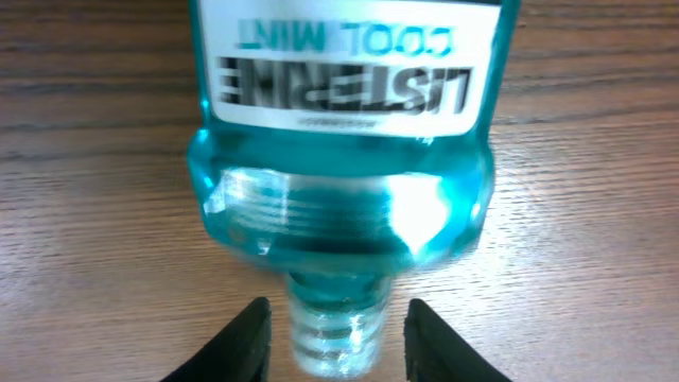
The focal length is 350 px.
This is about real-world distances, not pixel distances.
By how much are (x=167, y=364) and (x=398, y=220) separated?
0.434 feet

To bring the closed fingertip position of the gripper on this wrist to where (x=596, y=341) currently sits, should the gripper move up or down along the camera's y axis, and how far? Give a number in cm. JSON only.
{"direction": "down", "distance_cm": 4.0}

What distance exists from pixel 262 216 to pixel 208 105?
2.5cm

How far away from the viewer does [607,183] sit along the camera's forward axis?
128 millimetres

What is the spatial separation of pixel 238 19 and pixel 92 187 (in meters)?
0.083

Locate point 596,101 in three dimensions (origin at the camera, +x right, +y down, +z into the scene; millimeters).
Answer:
(86, -29, 113)

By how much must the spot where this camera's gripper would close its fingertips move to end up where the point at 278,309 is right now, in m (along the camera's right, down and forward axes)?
(-0.023, 0.013, 0.043)

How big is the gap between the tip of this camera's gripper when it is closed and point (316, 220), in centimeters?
4.0

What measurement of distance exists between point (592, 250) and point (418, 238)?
0.115 m

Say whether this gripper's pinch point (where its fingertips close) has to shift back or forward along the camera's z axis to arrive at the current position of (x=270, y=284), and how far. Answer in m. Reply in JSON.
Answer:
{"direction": "forward", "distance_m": 0.037}

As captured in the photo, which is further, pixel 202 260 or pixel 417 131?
pixel 202 260

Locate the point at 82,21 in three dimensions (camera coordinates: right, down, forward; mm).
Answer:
(-66, -44, 89)

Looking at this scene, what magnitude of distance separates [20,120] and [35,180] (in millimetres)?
19

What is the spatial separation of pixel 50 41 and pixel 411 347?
12.4 cm

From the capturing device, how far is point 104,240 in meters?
0.117

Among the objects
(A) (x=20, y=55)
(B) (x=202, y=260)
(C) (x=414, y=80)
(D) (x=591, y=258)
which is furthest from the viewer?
(D) (x=591, y=258)

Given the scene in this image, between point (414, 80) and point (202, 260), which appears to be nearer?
point (414, 80)

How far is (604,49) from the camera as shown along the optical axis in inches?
4.15

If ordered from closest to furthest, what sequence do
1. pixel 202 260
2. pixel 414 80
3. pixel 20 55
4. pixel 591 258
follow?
pixel 414 80, pixel 20 55, pixel 202 260, pixel 591 258

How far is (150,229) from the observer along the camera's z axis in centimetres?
11.7

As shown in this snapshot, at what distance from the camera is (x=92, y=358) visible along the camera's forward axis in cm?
13.9

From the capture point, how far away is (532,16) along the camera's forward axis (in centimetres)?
9.9

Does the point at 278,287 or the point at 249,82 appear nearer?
the point at 249,82

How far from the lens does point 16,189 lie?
0.106 m

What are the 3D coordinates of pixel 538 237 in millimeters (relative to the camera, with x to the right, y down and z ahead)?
(80, 19, 136)

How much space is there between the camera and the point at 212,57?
6.3cm

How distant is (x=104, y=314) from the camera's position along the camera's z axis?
0.428ft
